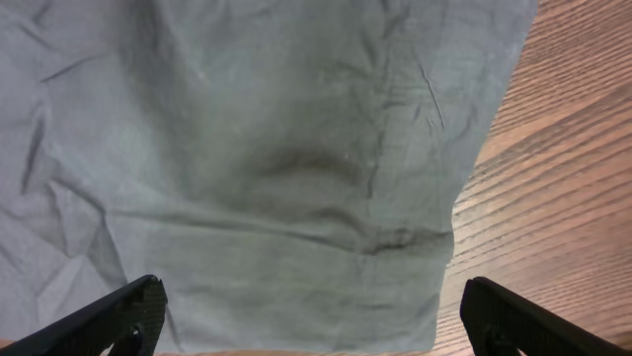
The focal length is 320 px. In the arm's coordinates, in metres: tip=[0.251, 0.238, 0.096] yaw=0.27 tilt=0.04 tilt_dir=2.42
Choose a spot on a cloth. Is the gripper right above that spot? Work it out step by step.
Cloth: at (242, 136)
Where the gripper would land: (317, 167)
Gap right in the image ≈ -0.044 m
Gap up in the image ≈ 0.016 m
Image right, in the arm's axes = (cos(yaw), sin(yaw)) = (cos(0.27), sin(0.27)) = (0.964, 0.267)
Image up, in the arm's axes = (-sin(yaw), cos(yaw)) = (-0.267, 0.964)
Move = gap right × image right + gap up × image up = -0.044 × (0.964, 0.267) + 0.016 × (-0.267, 0.964) = (-0.047, 0.004) m
New position = tip + move = (0.251, 0.238) + (-0.047, 0.004) = (0.204, 0.242) m
Length of the move = √((-0.047)² + 0.004²) = 0.047 m
Lined up (within 0.02 m)? 0.047 ≥ 0.02, so no
